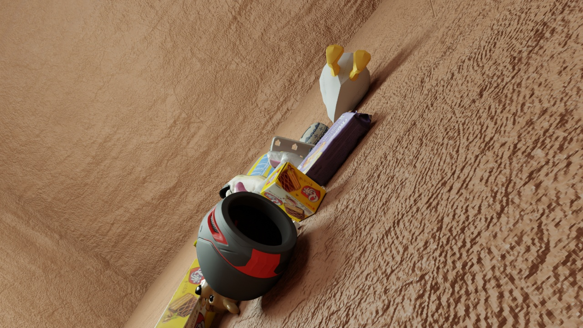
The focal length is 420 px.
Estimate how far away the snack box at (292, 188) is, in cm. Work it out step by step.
Edges: (268, 176), (315, 212)
Real size: about 12.3 cm
Apparent size = sqrt((315 - 268)^2 + (212 - 176)^2) = 59 px
Depth = focal length * real size / apparent size = 420 * 12.3 / 59 = 87.6 cm
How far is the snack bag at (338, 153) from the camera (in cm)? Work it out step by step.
Edges: (362, 113), (310, 178)
Real size: about 18.6 cm
Apparent size = sqrt((362 - 310)^2 + (178 - 113)^2) = 83 px
Depth = focal length * real size / apparent size = 420 * 18.6 / 83 = 94.1 cm
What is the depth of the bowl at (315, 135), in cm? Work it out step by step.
Edges: (323, 123), (306, 143)
Real size: about 7.8 cm
Apparent size = sqrt((323 - 306)^2 + (143 - 123)^2) = 26 px
Depth = focal length * real size / apparent size = 420 * 7.8 / 26 = 126.0 cm
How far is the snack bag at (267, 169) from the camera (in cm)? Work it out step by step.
Edges: (246, 174), (299, 156)
Real size: about 18.0 cm
Apparent size = sqrt((299 - 246)^2 + (174 - 156)^2) = 56 px
Depth = focal length * real size / apparent size = 420 * 18.0 / 56 = 135.0 cm
